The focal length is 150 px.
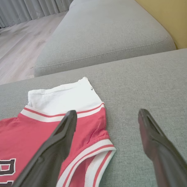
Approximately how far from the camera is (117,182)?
0.553 feet

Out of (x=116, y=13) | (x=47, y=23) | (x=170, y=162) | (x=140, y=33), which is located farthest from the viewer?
(x=47, y=23)

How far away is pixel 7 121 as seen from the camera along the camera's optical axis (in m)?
0.29

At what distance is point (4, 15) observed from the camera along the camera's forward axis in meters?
3.52

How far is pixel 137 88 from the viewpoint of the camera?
0.916 feet

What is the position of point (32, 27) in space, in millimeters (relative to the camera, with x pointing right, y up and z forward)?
(-1119, 1218, 2937)

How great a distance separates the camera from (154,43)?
526 millimetres

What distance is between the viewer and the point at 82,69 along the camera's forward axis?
0.41 meters

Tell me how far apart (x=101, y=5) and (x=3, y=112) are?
0.99 meters

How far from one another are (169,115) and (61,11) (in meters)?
3.76

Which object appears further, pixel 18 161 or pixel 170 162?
pixel 18 161

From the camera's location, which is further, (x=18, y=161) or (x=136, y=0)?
(x=136, y=0)

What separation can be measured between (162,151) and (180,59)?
0.33 meters

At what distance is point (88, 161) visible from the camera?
187 mm

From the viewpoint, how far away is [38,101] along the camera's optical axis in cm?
30.2

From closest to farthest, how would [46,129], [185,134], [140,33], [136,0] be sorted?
[185,134] → [46,129] → [140,33] → [136,0]

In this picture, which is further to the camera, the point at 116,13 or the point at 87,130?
the point at 116,13

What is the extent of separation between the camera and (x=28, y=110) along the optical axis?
0.28 metres

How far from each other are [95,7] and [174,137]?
1051 millimetres

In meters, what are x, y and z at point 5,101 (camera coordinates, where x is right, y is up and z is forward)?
(-0.206, -0.019, 0.370)

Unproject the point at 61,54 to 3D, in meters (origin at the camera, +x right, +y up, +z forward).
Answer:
(-0.118, 0.146, 0.595)

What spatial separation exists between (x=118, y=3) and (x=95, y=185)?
109.1cm

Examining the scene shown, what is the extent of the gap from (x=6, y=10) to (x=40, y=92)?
4010mm
